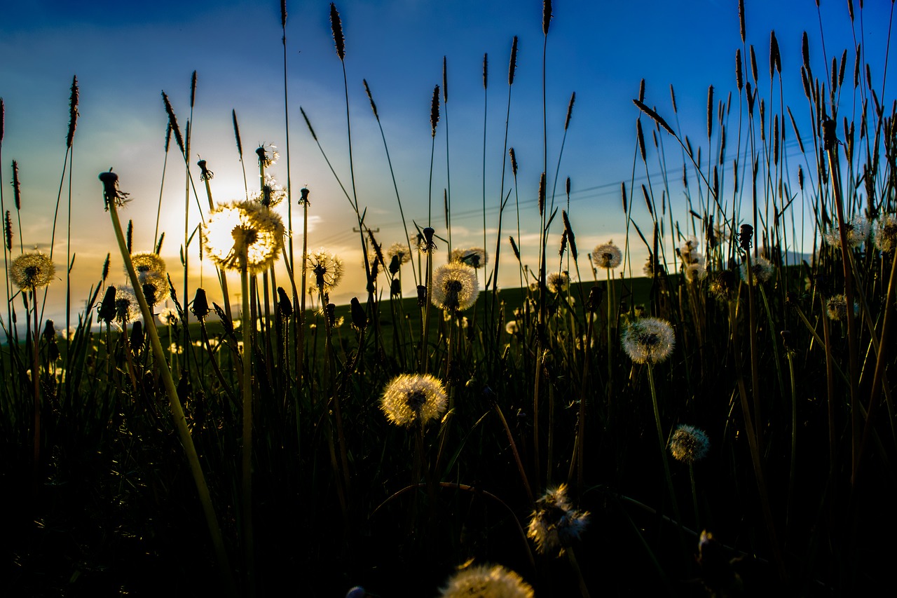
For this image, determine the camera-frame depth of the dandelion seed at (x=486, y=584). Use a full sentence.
From the lens, the dandelion seed at (x=486, y=584) is about 29.6 cm away.
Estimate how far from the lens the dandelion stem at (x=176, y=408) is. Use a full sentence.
The distance from the camera to the dandelion stem at (x=176, y=408) is 36.4 cm.
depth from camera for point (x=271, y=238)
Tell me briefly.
The camera is separated from point (x=271, y=238) by 40.0 cm.
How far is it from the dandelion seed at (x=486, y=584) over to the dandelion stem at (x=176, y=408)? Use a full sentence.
The estimated distance from the dandelion stem at (x=176, y=408) to the dandelion seed at (x=486, y=584) is 20.5 cm.
